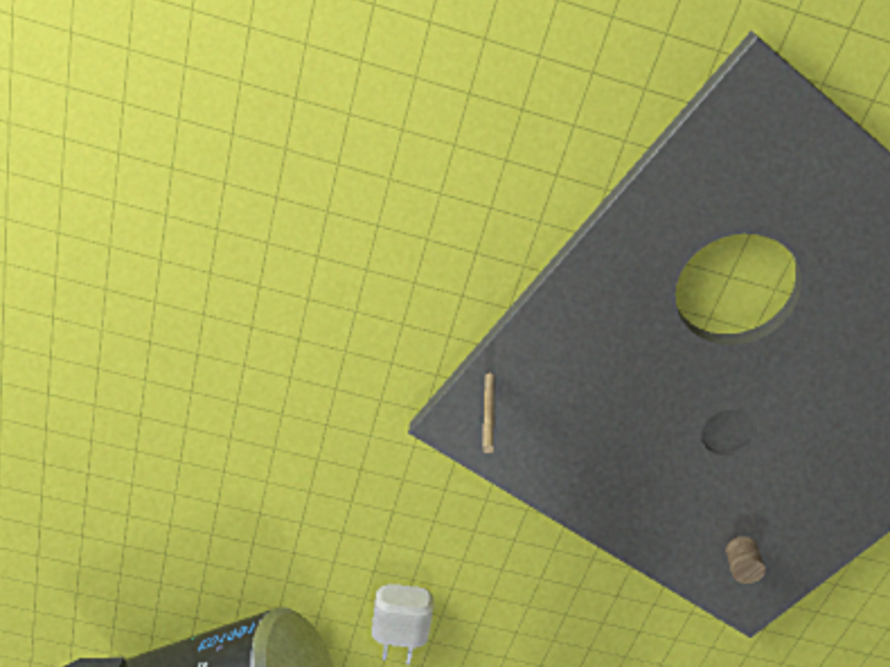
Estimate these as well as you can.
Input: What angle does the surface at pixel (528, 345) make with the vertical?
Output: 90°
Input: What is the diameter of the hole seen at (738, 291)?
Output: 2 inches
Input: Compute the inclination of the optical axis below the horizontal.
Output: 60°
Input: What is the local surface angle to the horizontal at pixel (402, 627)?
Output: 0°
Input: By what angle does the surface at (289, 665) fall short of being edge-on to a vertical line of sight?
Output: 0°
